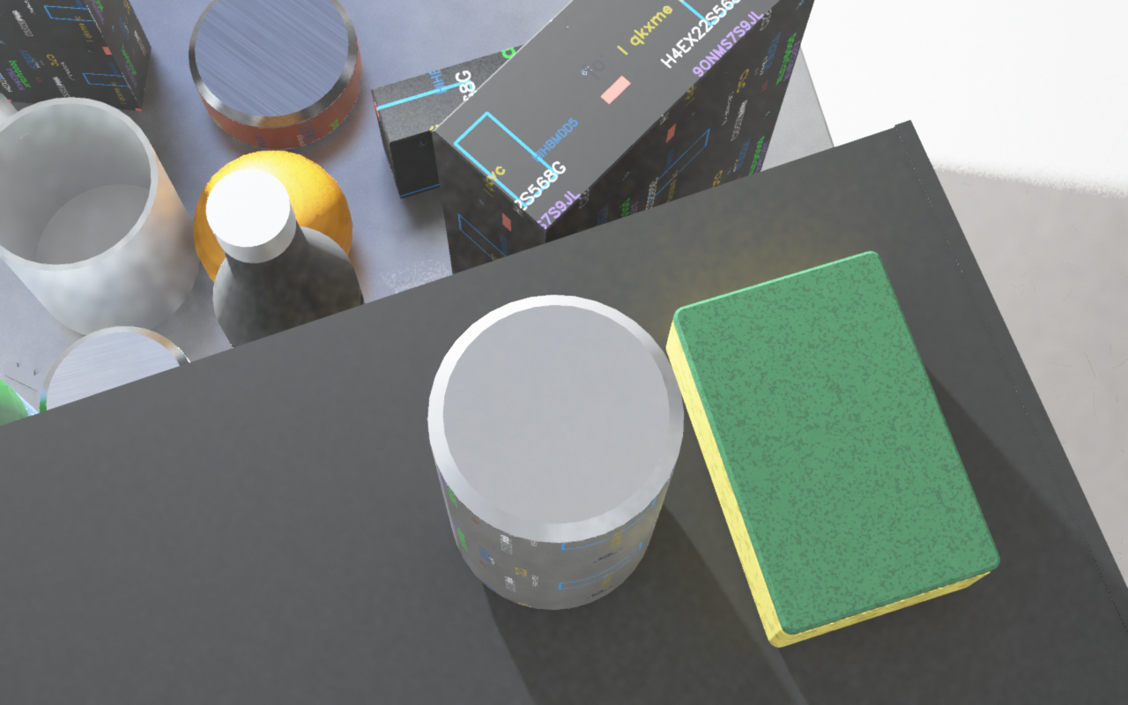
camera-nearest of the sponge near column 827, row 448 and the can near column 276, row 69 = sponge
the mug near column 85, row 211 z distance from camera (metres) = 0.84
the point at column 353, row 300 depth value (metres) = 0.69
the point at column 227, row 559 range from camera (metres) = 0.54
